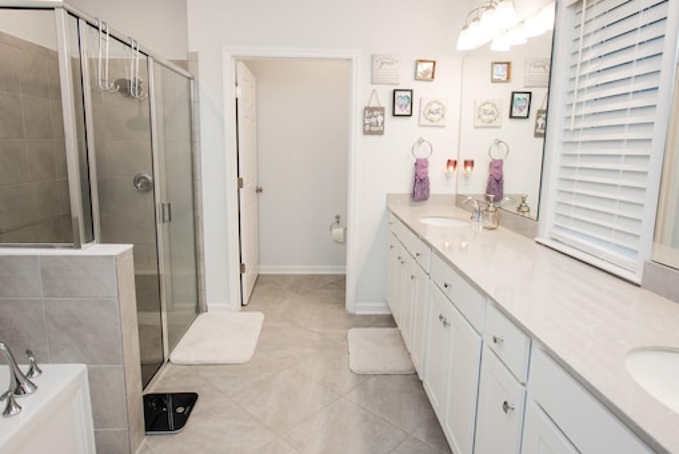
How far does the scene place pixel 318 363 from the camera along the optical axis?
259 centimetres

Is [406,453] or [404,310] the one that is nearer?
[406,453]

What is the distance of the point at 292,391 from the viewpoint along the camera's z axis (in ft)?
7.53

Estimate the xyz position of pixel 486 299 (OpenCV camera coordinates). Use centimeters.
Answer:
(48, 24, 135)

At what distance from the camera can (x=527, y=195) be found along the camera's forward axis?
7.24ft

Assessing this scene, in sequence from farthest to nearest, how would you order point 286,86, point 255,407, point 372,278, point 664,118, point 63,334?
point 286,86
point 372,278
point 255,407
point 63,334
point 664,118

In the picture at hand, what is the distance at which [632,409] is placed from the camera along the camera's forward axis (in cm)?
73

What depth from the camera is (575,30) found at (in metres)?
1.80

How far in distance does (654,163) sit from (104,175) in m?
2.28

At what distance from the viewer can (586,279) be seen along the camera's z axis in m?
1.49

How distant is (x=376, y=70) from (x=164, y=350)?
2.42m

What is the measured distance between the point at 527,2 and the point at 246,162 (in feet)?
7.21

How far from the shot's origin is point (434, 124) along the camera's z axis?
313 cm

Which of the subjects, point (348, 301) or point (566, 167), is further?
point (348, 301)

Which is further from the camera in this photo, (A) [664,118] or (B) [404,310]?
(B) [404,310]

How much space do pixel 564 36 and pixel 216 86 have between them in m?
2.27

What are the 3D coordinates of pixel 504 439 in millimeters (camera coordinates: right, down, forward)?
(482, 619, 1212)

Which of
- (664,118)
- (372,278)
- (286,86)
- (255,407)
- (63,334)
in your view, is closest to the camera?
(664,118)

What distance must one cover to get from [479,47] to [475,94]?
31cm

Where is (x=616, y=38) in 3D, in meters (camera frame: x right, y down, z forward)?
(1.05, -0.71, 1.53)

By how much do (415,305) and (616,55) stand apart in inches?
57.9

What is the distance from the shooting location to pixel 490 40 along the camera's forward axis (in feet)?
8.39

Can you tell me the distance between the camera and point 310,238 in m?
4.32
